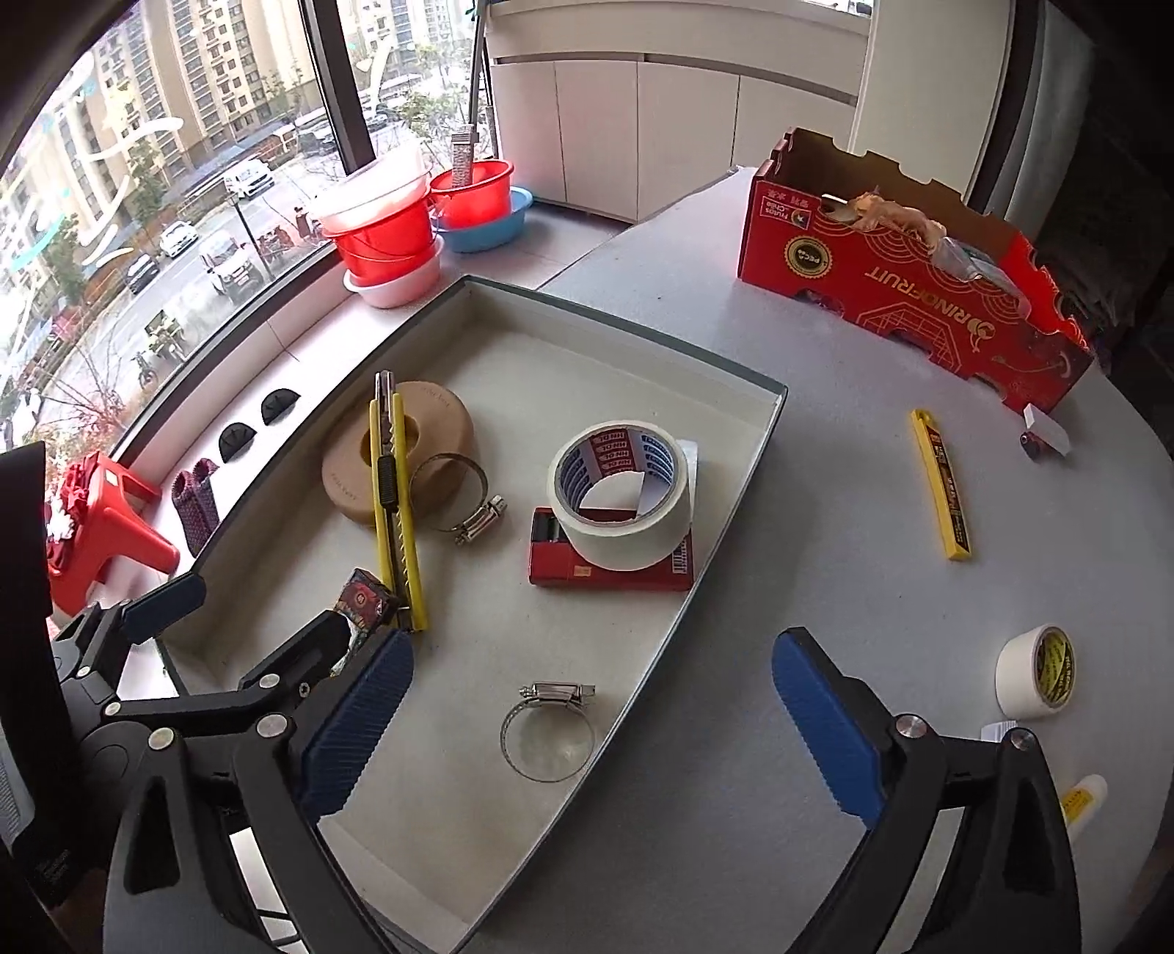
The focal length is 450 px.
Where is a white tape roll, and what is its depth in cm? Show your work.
Position in the image: (609, 448)
Edges: (591, 428), (658, 561)
Size in pixels = sqrt((658 - 591)^2 + (561 - 428)^2) = 149 px
Physical size: about 5.8 cm
Distance from the camera = focal length * physical size / size in pixels = 450 * 5.8 / 149 = 17.5 cm
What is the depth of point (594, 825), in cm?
14.5
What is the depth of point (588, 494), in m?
0.212
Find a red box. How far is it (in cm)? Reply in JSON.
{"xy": [878, 279], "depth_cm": 23.8}
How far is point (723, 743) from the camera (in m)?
0.158
